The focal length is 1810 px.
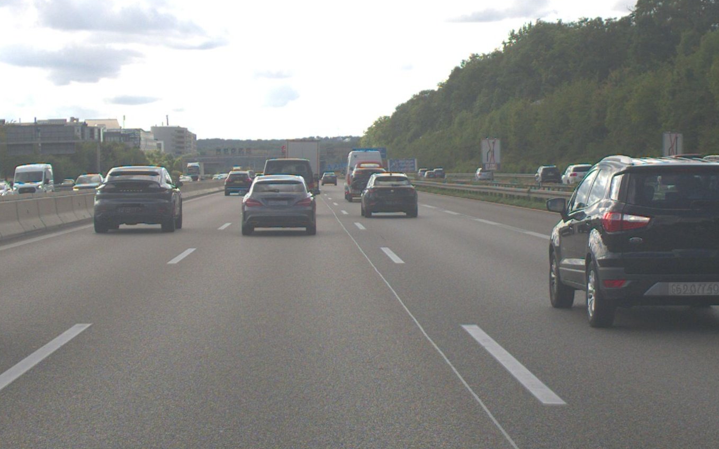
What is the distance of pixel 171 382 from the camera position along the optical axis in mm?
12986

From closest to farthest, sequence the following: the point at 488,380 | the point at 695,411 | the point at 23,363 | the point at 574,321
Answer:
1. the point at 695,411
2. the point at 488,380
3. the point at 23,363
4. the point at 574,321

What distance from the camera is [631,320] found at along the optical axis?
626 inches

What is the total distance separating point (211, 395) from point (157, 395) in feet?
1.20

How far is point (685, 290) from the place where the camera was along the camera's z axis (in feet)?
51.4

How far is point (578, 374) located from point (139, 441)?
14.5 feet

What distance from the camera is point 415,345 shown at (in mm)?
15568

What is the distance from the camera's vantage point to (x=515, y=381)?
1303 cm

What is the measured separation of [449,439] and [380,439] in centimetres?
39

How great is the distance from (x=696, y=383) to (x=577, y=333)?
151 inches

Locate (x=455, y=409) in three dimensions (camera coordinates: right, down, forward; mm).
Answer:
(610, 1171, 11614)

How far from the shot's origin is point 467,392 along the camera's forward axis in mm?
12244

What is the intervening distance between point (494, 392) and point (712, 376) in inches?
81.3

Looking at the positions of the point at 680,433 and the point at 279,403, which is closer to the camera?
the point at 680,433

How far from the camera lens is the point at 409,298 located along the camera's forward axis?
21.1m

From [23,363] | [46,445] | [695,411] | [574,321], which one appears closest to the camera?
[46,445]

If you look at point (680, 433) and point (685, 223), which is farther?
point (685, 223)

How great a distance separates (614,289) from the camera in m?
17.3

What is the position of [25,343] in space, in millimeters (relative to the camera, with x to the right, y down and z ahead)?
(-2925, 1037, 15839)

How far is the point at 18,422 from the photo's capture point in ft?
35.8

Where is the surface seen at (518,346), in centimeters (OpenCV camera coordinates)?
(135, 103, 1551)

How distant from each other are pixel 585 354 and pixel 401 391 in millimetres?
2914

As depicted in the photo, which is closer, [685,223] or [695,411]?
[695,411]
